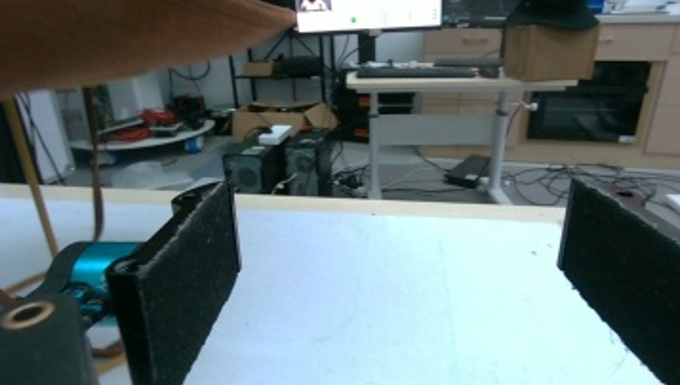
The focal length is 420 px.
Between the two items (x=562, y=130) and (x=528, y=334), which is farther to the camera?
(x=562, y=130)

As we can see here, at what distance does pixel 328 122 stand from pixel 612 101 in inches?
68.63

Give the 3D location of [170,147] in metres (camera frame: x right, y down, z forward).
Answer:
(-1.196, -0.318, 2.968)

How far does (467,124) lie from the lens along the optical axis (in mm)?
1920

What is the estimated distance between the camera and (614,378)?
246 millimetres

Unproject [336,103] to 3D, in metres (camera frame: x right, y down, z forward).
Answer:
(-0.023, -0.613, 2.860)

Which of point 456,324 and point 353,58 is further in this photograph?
point 353,58

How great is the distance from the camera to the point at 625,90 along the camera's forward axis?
2.314 meters

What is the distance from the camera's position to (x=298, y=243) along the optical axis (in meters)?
0.413

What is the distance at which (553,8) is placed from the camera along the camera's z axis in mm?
1335

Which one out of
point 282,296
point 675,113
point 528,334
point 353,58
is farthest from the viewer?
point 353,58

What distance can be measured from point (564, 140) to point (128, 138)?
2765 mm

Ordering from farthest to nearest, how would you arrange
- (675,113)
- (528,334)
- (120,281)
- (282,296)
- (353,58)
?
(353,58) > (675,113) > (282,296) > (528,334) > (120,281)

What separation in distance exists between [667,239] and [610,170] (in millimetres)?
2813

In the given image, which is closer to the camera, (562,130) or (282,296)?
(282,296)

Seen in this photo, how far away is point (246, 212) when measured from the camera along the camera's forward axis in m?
0.483

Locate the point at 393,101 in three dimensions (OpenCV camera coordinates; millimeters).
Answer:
(351, -592, 2690)

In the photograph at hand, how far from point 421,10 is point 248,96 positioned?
2080mm

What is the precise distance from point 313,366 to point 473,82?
1342 millimetres

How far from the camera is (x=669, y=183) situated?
218.7cm

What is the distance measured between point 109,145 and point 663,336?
2984 millimetres

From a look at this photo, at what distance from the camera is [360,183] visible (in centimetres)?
222.2

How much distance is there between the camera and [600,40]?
2238 millimetres
